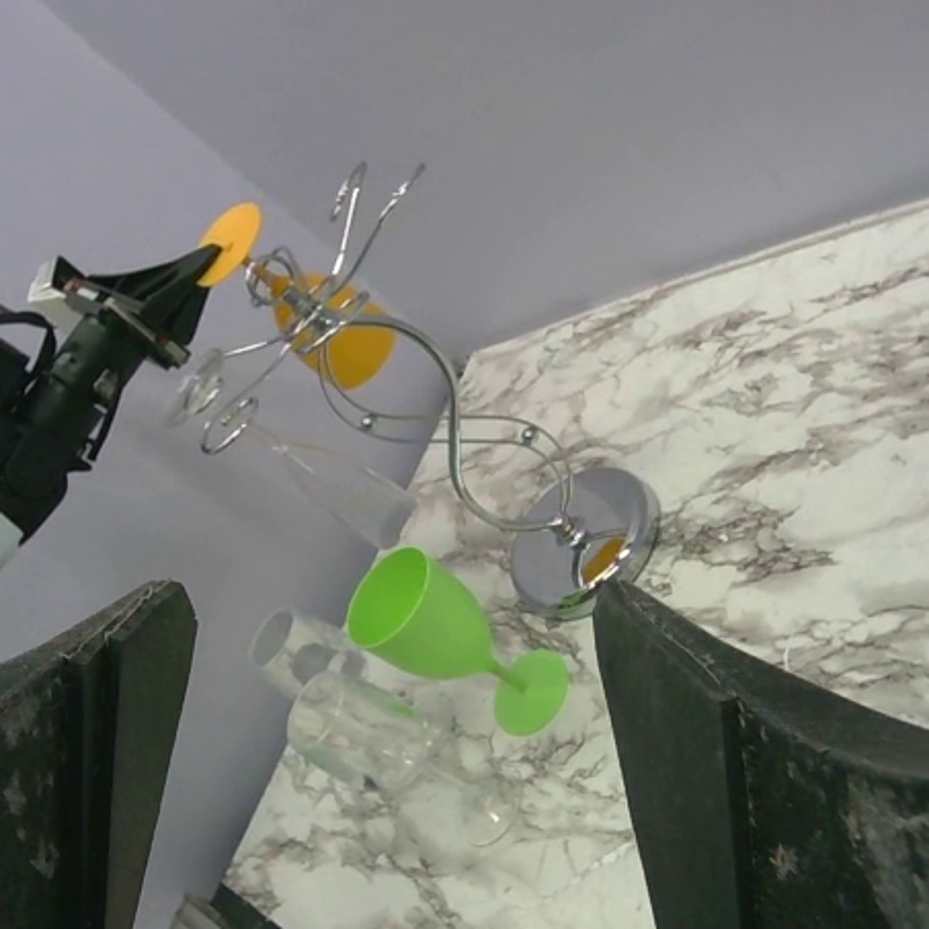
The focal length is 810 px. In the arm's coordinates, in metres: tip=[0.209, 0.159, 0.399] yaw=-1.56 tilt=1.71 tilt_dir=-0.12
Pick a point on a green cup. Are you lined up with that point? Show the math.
Green cup: at (411, 616)
Where the gripper would land, going straight down: right of the picture
Error right in the picture ≈ -0.203 m
Error up in the picture ≈ 0.269 m
Picture right, in the arm's axes = (cos(yaw), sin(yaw)) = (cos(-1.56), sin(-1.56)) = (0.011, -1.000)
Picture up, in the arm's axes = (-sin(yaw), cos(yaw)) = (1.000, 0.011)
Move = error right · picture right + error up · picture up = -0.203 · (0.011, -1.000) + 0.269 · (1.000, 0.011) = (0.267, 0.206) m
Target = tip + move = (0.209, 0.159) + (0.267, 0.206) = (0.476, 0.365) m
Length of the move = √(0.267² + 0.206²) = 0.337 m
Lined up (within 0.02 m)? 0.337 ≥ 0.02, so no
